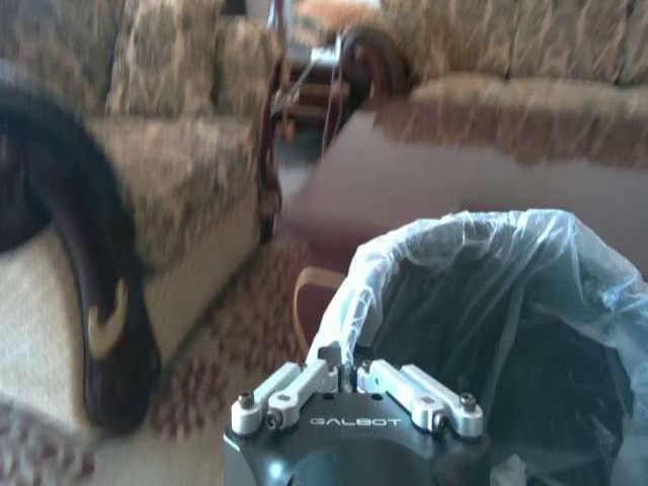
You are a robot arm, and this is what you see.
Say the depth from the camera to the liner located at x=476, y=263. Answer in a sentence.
The liner located at x=476, y=263 lies at roughly 11.2 in from the camera.
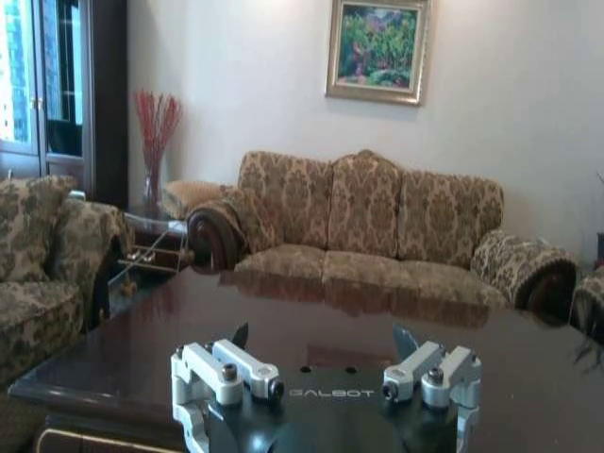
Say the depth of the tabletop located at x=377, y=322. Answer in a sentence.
The tabletop located at x=377, y=322 lies at roughly 44.2 in from the camera.
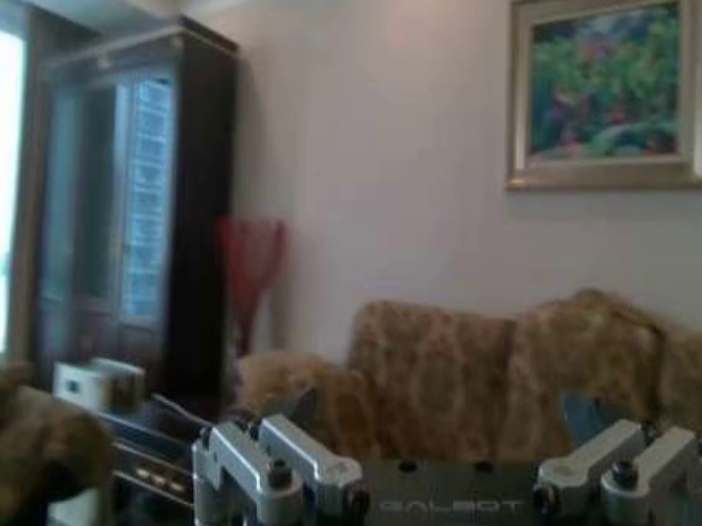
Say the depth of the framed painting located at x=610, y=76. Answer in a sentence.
The framed painting located at x=610, y=76 lies at roughly 78.4 in from the camera.
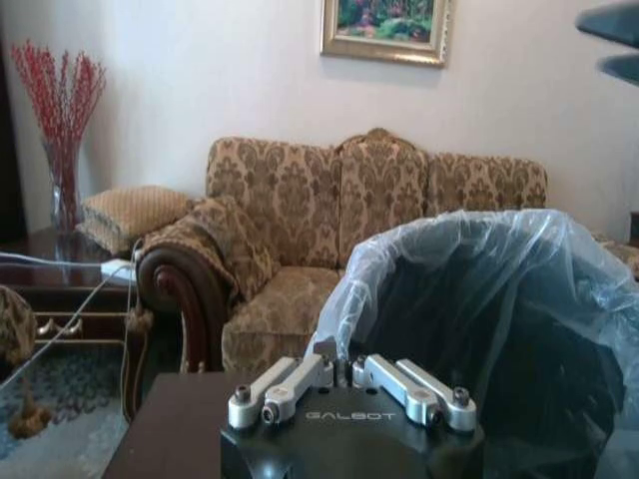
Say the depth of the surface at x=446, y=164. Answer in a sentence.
The surface at x=446, y=164 lies at roughly 75.1 in from the camera.
